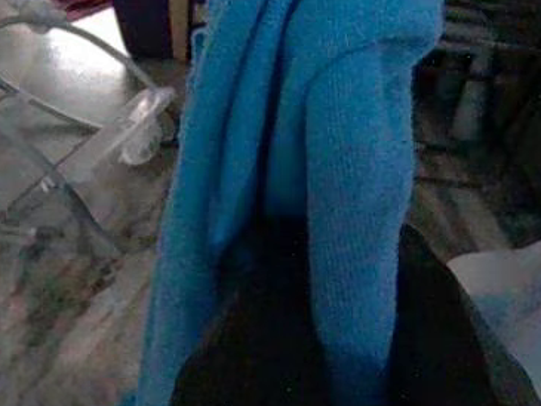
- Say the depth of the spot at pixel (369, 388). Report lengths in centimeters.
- 6.1cm.
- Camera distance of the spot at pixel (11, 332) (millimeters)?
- 923mm.
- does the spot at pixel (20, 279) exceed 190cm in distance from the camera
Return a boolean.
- False
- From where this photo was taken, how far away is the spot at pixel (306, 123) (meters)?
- 0.072m.
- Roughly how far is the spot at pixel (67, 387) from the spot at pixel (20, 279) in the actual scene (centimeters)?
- 23.6cm.
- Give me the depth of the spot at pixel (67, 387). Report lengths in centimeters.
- 86.2cm.
